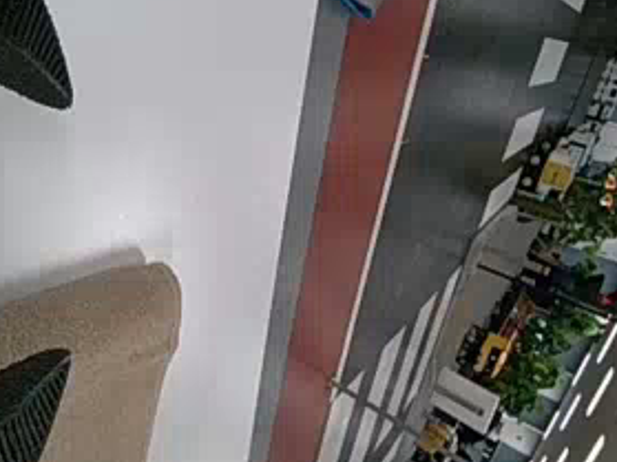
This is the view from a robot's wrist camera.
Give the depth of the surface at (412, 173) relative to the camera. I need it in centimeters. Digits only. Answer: 345.5
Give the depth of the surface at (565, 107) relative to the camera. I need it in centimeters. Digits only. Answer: 858.4
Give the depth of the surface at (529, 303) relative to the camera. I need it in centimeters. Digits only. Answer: 1145.5
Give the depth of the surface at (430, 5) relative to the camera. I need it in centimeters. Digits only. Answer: 268.7
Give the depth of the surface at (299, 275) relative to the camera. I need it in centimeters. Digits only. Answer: 253.8
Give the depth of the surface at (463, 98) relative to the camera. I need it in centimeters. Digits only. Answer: 384.2
